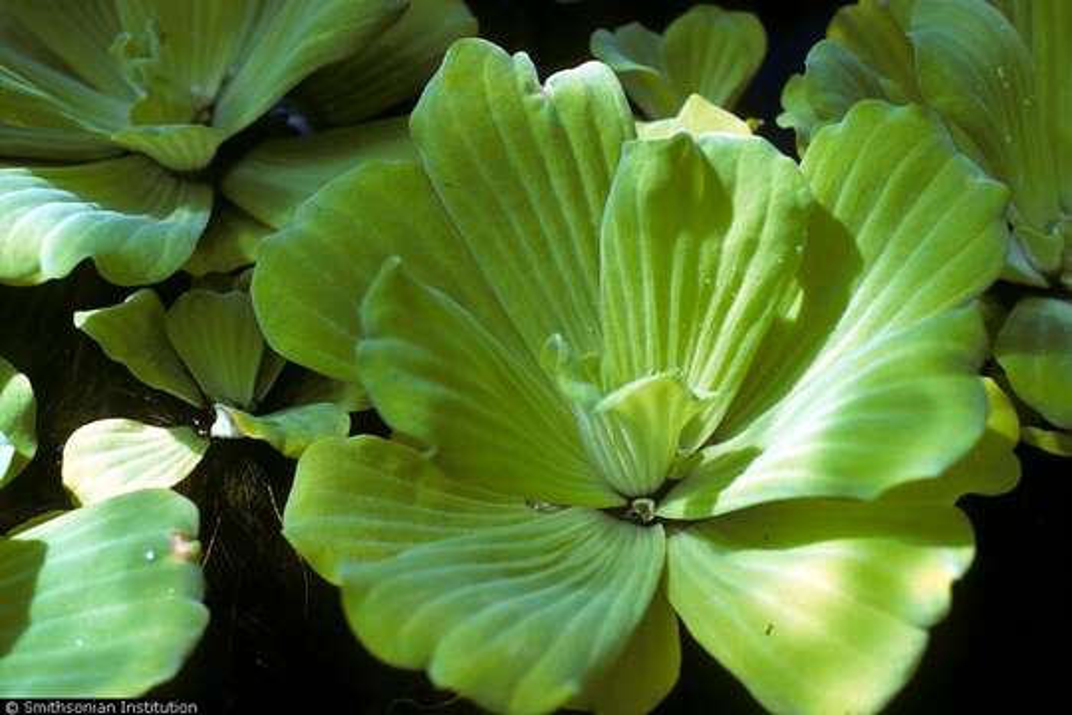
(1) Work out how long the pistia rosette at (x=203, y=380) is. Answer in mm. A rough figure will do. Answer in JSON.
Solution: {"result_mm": 60}
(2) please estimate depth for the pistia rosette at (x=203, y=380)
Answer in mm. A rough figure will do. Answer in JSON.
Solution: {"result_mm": 395}
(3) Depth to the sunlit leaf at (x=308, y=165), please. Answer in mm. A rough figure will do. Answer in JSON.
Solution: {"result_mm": 429}
